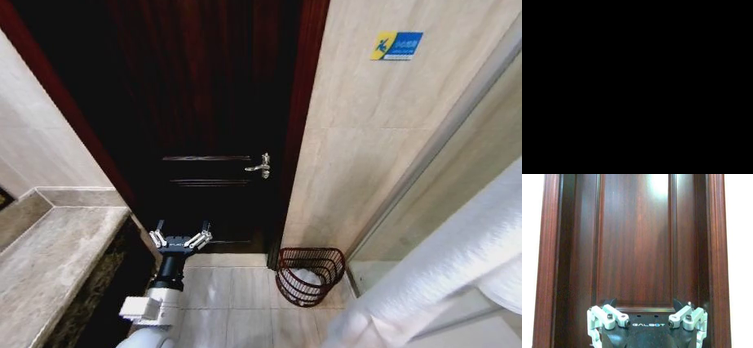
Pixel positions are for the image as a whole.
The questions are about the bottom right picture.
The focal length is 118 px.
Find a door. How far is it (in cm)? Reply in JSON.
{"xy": [634, 246], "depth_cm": 62.2}
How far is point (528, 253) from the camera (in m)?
0.525
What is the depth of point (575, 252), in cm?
60.9
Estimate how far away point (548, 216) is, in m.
0.523
